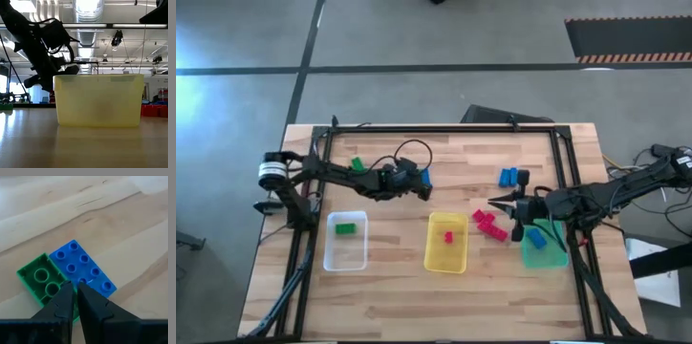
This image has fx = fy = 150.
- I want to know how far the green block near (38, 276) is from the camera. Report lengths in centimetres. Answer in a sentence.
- Its depth is about 12.6 cm.
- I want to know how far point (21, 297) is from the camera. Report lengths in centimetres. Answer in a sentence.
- Its depth is about 13.5 cm.
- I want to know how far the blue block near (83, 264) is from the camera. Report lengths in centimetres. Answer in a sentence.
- Its depth is about 14.2 cm.
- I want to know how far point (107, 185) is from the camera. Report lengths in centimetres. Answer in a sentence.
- Its depth is about 22.9 cm.
